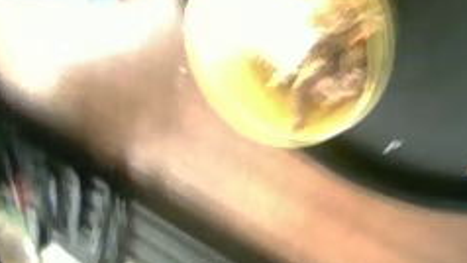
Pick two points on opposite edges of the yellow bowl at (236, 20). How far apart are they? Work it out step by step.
True size ≈ 12.4 cm
Edge pixels: (185, 35), (393, 35)
Size in the image = 393 - 185 = 208 px
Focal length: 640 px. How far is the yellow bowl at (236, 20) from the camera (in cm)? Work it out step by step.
Depth = focal length * true size / size in the image = 640 * 12.4 / 208 = 38.2 cm
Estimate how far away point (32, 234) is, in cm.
56.1
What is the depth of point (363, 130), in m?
0.394
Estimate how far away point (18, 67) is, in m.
0.543
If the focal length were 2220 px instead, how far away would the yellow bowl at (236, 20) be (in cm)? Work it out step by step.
Depth = focal length * true size / size in the image = 2220 * 12.4 / 208 = 132.3 cm
